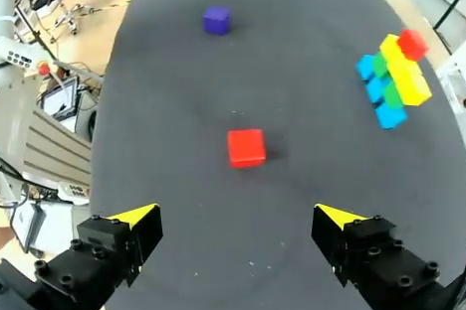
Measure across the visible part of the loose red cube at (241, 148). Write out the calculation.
Physical size ≈ 3.4 cm
Opposite edges: (228, 150), (265, 146)
Size in pixels = √((265 - 228)² + (150 - 146)²) = 37 px
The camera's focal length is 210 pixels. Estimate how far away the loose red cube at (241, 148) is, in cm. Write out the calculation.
Depth = focal length × physical size / size in pixels = 210 × 3.4 / 37 = 19.3 cm
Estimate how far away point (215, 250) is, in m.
0.18
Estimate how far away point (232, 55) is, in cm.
26.9
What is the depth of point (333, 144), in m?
0.23
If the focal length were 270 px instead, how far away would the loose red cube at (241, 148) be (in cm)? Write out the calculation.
Depth = focal length × physical size / size in pixels = 270 × 3.4 / 37 = 24.8 cm
